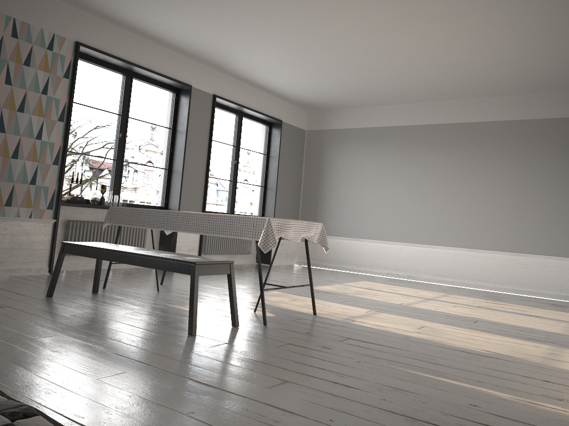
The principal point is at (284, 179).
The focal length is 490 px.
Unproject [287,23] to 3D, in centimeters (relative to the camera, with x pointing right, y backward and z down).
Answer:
(3, -553, -176)

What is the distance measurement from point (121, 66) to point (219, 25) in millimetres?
1477

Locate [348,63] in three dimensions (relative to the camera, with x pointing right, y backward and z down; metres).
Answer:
(0.87, -6.71, -1.59)

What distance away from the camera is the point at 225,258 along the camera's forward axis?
8.19 meters

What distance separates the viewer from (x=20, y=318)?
320 centimetres

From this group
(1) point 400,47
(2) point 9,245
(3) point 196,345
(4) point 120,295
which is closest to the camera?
(3) point 196,345

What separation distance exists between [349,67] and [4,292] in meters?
4.95

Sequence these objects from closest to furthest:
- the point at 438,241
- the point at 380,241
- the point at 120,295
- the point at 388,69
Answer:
the point at 120,295, the point at 388,69, the point at 438,241, the point at 380,241

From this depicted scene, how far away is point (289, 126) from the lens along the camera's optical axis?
30.2 feet

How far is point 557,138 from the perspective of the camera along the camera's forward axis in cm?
720

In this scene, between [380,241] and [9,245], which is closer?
[9,245]

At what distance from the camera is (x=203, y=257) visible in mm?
3569

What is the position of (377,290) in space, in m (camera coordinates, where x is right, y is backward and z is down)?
(1.17, -6.24, 1.42)

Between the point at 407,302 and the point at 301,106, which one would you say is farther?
the point at 301,106

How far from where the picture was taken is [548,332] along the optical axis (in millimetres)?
4226

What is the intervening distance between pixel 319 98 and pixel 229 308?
207 inches

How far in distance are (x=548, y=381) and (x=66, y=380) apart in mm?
2471

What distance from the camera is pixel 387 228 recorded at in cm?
850

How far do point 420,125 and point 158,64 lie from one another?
14.6ft

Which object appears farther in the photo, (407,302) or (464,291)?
(464,291)

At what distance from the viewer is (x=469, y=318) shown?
4.64 meters

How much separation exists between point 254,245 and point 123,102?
3.64 metres

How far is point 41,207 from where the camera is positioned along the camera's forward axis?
529cm
